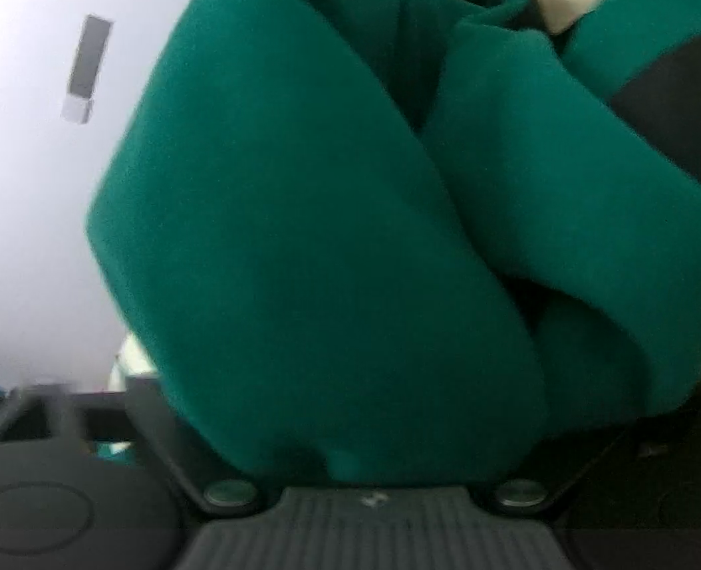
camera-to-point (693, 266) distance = 5.8 centimeters
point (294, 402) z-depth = 6.5 centimeters
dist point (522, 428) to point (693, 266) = 3.4 centimeters
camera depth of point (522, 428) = 6.8 centimeters
